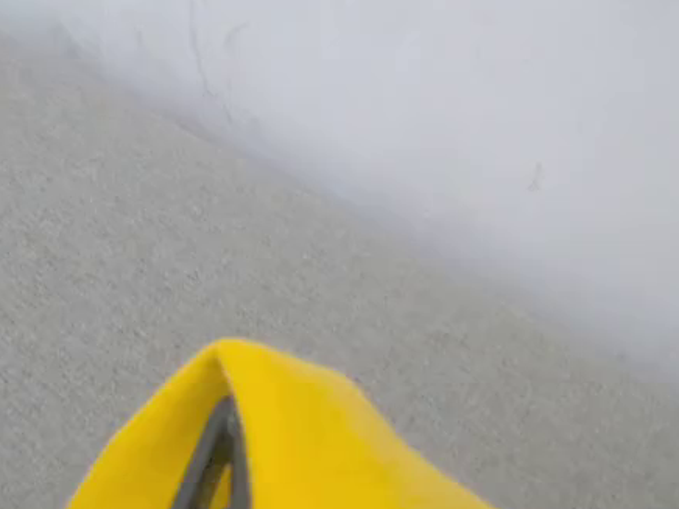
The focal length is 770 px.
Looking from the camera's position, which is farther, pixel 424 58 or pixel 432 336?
pixel 424 58

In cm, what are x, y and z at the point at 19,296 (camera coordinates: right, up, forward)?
(-13.8, -1.8, 31.9)

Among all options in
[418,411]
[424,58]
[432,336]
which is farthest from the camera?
[424,58]

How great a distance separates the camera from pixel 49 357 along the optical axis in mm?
296

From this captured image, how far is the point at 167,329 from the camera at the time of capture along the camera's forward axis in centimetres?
32.1

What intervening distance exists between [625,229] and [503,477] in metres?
0.198

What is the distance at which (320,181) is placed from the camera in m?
0.559

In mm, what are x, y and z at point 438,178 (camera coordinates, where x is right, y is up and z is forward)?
(60, 47, 497)

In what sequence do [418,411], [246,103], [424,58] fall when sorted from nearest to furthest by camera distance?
[418,411] → [424,58] → [246,103]

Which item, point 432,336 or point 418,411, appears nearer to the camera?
point 418,411

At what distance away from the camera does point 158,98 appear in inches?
24.33

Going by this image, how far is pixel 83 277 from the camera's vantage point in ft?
1.099

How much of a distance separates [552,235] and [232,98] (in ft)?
0.814

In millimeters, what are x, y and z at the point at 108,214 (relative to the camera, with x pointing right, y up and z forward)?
(-115, 20, 373)

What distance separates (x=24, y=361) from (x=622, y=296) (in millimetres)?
338

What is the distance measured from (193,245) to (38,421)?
0.123 metres

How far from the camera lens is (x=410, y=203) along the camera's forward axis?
0.521 metres

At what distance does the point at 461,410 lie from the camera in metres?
0.322

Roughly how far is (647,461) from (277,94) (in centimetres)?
33.6

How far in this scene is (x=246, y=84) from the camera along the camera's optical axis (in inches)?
21.68

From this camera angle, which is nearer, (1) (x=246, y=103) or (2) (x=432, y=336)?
(2) (x=432, y=336)

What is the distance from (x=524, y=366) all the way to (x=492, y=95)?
0.543ft

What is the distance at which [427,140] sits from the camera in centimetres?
48.6
